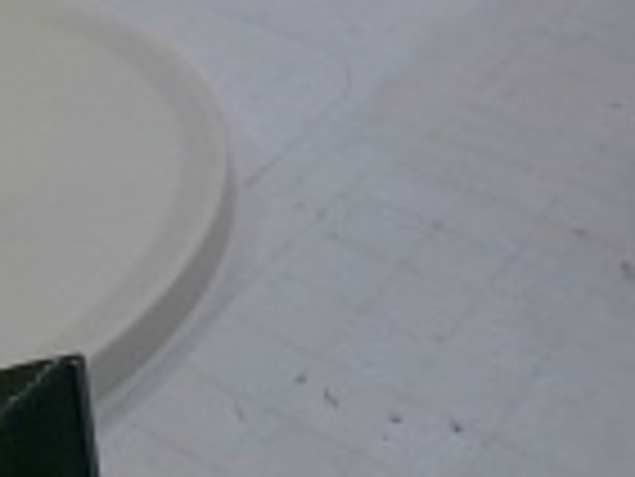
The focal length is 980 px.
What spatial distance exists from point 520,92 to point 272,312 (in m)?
0.134

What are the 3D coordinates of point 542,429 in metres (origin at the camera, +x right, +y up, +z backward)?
(0.053, -0.045, -0.222)

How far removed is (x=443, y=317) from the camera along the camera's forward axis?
253 millimetres

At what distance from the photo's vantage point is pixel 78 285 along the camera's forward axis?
250 mm

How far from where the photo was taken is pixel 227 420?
0.229m

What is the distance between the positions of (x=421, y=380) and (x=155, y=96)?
0.132 meters

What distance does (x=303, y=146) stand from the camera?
1.026ft

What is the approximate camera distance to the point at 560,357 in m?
0.240

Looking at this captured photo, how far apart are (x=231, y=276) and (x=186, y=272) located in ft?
0.049

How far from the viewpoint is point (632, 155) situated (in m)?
0.307

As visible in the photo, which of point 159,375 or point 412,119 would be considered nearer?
point 159,375

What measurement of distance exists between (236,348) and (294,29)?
160 mm

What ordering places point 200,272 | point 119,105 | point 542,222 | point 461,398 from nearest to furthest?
1. point 461,398
2. point 200,272
3. point 542,222
4. point 119,105

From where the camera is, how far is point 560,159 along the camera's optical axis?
30.6 centimetres

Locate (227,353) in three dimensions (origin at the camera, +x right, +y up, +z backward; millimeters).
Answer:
(-21, -29, -245)

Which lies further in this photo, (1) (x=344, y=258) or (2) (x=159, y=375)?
(1) (x=344, y=258)

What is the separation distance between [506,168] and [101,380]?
0.139 metres

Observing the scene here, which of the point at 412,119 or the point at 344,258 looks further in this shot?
the point at 412,119

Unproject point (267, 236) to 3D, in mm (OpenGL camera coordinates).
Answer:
(-13, 0, -280)

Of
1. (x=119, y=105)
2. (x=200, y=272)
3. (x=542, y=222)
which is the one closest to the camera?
(x=200, y=272)

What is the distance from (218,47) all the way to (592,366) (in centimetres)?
18.6

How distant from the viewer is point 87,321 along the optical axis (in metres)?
0.240

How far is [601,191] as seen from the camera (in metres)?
0.293
